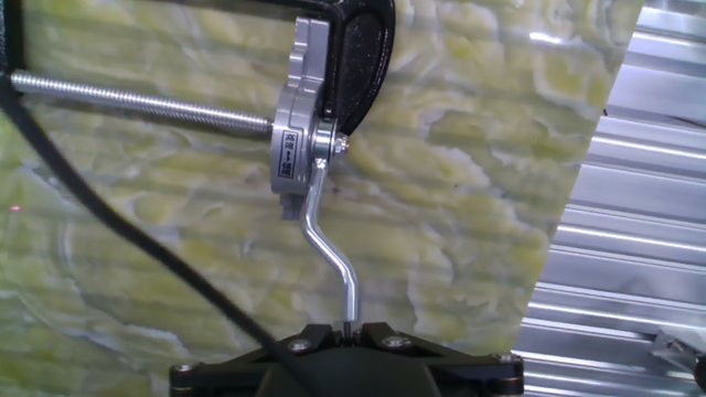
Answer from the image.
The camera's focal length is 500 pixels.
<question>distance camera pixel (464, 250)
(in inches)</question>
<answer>~16.6 inches</answer>
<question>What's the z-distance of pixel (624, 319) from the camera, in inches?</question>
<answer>~17.8 inches</answer>
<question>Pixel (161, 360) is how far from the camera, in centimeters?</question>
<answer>~47.5 centimeters</answer>
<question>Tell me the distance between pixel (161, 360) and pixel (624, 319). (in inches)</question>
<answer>~16.9 inches</answer>
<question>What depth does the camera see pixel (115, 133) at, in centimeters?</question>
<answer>~38.4 centimeters</answer>
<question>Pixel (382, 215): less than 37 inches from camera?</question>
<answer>yes</answer>
